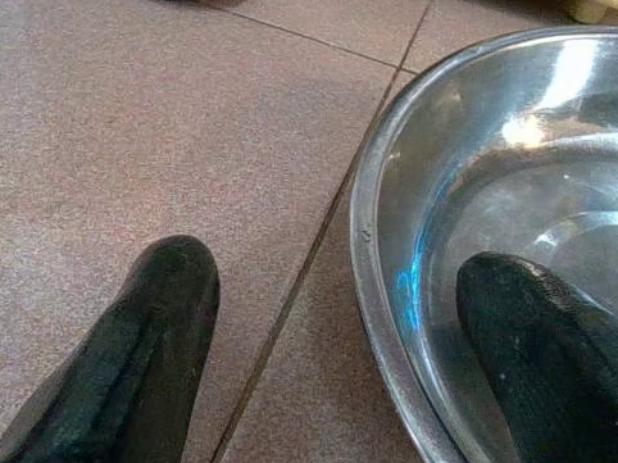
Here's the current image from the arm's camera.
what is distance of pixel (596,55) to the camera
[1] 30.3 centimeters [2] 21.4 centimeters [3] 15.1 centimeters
[3] 15.1 centimeters
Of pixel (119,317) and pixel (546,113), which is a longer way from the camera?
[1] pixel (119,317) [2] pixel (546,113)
[2] pixel (546,113)
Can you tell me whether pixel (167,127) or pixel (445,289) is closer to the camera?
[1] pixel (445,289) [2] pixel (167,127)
[1] pixel (445,289)
